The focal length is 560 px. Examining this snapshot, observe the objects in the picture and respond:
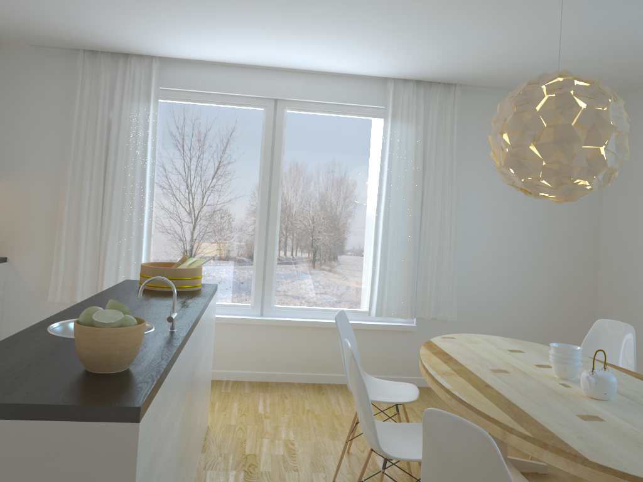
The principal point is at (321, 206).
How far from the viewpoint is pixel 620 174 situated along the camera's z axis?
4912 millimetres

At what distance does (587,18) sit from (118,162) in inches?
141

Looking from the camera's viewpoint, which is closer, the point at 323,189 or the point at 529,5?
the point at 529,5

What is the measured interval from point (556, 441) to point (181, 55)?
3.89 metres

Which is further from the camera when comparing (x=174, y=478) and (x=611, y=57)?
(x=611, y=57)

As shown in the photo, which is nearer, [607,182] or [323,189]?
[607,182]

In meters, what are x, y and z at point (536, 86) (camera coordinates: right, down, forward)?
(0.98, -0.55, 2.54)

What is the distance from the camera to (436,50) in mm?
4018

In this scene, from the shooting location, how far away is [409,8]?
10.7 ft

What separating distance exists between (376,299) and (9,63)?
3.66 m

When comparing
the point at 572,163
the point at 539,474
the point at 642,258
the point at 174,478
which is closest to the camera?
the point at 174,478

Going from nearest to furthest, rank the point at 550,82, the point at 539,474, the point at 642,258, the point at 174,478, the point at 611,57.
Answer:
the point at 174,478 < the point at 550,82 < the point at 539,474 < the point at 611,57 < the point at 642,258

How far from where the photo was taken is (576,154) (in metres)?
2.41

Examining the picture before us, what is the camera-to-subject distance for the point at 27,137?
15.2 feet

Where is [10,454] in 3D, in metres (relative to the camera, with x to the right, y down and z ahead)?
(-0.75, 0.60, 1.34)

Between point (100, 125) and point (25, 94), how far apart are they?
68 cm

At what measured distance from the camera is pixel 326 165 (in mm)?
4979

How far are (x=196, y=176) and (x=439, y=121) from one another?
7.21 feet

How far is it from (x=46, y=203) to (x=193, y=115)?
1416mm

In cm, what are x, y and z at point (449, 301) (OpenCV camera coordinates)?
(113, 84, 489)

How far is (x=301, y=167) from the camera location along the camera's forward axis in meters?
4.95

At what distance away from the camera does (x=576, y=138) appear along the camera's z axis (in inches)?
94.2

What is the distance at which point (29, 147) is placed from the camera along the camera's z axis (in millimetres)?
4621
